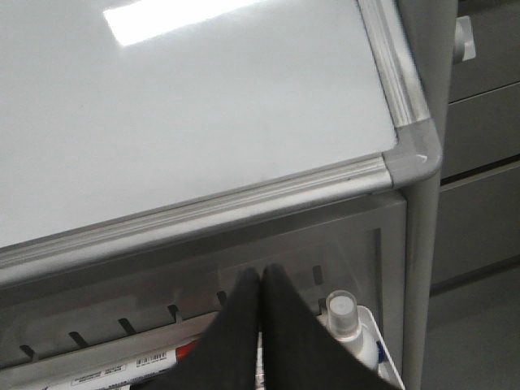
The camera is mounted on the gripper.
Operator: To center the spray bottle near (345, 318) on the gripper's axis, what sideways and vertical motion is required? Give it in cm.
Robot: Move 5.1 cm right and 8.8 cm down.
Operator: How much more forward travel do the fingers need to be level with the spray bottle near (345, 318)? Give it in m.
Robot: 0.099 m or so.
